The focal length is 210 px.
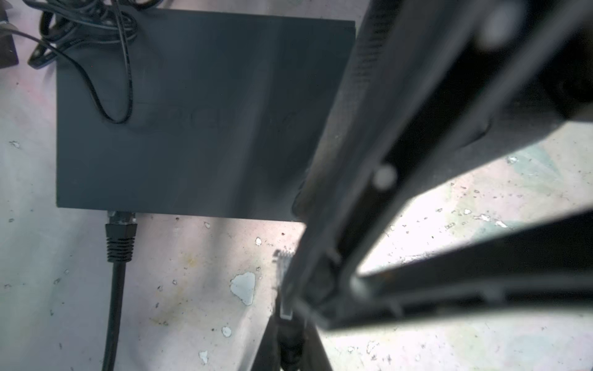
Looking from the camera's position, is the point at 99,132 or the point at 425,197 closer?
the point at 99,132

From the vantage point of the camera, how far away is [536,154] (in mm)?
141

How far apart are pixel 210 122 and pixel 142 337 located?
0.143 metres

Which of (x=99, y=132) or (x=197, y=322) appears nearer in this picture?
(x=99, y=132)

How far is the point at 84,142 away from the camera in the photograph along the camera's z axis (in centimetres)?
11.4

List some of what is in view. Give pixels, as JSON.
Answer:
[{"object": "clear plastic plug", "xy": [284, 272]}]

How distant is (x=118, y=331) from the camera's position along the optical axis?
140 millimetres

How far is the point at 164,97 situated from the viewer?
0.114 m

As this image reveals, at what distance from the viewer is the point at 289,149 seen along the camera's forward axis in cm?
11.6

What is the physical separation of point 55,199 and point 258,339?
16.3 cm

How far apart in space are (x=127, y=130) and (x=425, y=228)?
0.192 m

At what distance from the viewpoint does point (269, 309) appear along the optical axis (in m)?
0.143

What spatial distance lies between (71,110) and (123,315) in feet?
0.405

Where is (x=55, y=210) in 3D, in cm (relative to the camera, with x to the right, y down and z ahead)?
(-15.6, 0.5, 13.9)

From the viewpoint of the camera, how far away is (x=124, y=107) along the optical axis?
11.3cm

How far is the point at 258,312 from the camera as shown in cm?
14.4

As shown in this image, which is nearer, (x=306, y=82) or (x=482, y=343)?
(x=306, y=82)

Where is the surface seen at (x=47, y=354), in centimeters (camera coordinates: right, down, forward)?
(-16.9, 9.9, 14.4)
